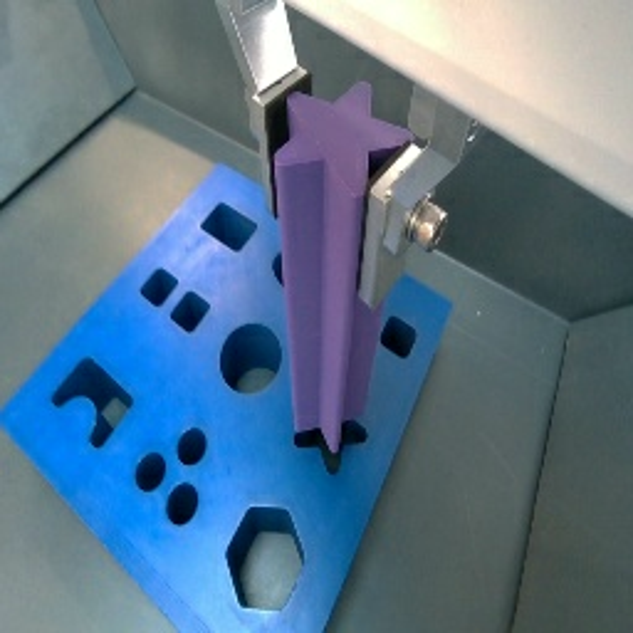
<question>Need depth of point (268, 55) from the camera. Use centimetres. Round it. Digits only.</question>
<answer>13</answer>
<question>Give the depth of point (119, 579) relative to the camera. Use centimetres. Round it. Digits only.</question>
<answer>25</answer>
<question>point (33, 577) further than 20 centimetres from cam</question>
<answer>Yes.</answer>
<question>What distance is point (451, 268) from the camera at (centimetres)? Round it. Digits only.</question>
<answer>37</answer>
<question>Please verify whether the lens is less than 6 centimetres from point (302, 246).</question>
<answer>No.</answer>
